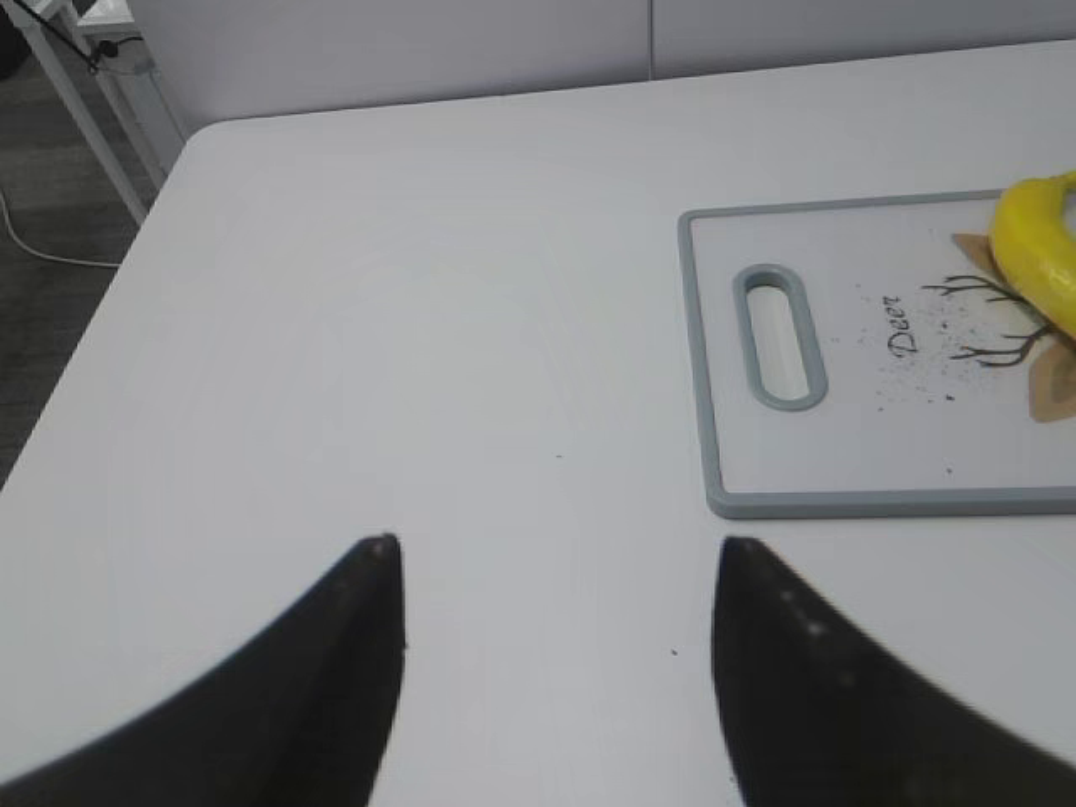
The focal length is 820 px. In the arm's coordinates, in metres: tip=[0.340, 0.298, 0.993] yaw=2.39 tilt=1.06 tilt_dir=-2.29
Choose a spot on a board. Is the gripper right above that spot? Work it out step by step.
Board: at (875, 500)
Spot straight below the gripper: below the picture
Error right in the picture ≈ 0.137 m
Error up in the picture ≈ 0.155 m
Picture right, in the arm's axes = (cos(yaw), sin(yaw)) = (cos(2.39), sin(2.39)) = (-0.731, 0.683)
Picture up, in the arm's axes = (-sin(yaw), cos(yaw)) = (-0.683, -0.731)
Move = error right × picture right + error up × picture up = 0.137 × (-0.731, 0.683) + 0.155 × (-0.683, -0.731) = (-0.206, -0.020) m
Goal = tip + move = (0.340, 0.298) + (-0.206, -0.020) = (0.134, 0.278) m
Length of the move = √((-0.206)² + (-0.020)²) = 0.207 m
Lined up (within 0.02 m)? 0.207 ≥ 0.02, so no
